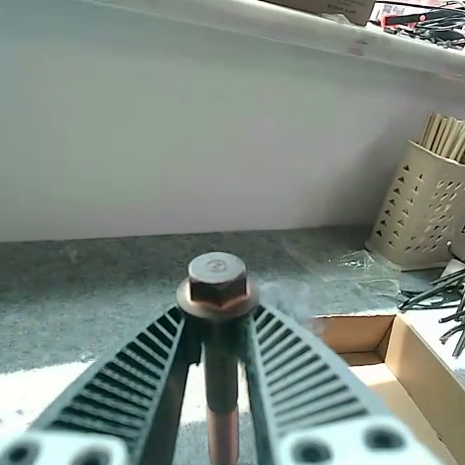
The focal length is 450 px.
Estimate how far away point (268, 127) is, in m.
0.52
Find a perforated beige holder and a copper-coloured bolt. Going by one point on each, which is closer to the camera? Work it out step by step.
Perforated beige holder: pixel (445, 198), depth ≈ 56.6 cm
Copper-coloured bolt: pixel (218, 342), depth ≈ 11.7 cm
Comparison: 11.7 < 56.6
Closer to the camera: copper-coloured bolt
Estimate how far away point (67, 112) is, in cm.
41.9
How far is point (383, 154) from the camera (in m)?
0.63
